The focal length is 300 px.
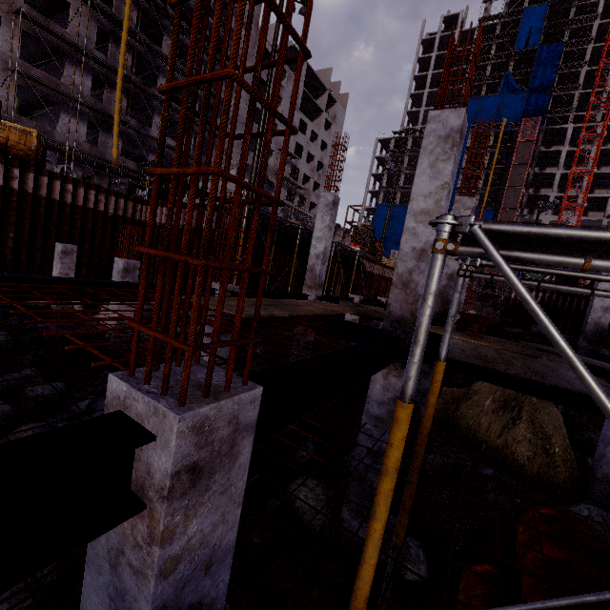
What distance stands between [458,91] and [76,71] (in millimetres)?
73948

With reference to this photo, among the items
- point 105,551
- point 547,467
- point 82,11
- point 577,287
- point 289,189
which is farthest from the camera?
point 289,189

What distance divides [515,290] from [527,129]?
2893 inches

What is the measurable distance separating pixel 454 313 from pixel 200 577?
2788 millimetres

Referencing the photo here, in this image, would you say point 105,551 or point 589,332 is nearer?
point 105,551

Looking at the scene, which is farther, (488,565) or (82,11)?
(82,11)

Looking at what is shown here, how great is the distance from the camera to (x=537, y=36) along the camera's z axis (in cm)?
5828

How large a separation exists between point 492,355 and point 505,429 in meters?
7.00

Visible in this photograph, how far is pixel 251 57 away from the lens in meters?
41.6

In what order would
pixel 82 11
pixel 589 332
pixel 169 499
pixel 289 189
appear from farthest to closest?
pixel 289 189 → pixel 82 11 → pixel 589 332 → pixel 169 499

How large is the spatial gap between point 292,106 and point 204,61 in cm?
4584

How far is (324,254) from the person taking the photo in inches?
490

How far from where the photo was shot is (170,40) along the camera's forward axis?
32.2m

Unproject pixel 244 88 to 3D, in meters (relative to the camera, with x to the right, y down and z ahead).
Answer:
(-0.27, -0.96, 1.34)

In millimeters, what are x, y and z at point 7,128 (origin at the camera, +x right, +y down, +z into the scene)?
(-13428, -7971, 13750)

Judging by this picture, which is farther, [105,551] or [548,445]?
[548,445]

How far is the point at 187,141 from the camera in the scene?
65.6 inches

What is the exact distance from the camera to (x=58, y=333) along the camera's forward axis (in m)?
2.92

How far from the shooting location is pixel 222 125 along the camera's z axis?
1322mm

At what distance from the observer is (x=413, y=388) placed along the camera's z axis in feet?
5.57

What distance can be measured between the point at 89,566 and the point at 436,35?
97.6m

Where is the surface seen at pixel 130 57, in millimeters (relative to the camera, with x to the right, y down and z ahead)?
(-17033, -24087, 29703)

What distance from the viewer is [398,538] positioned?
10.5ft
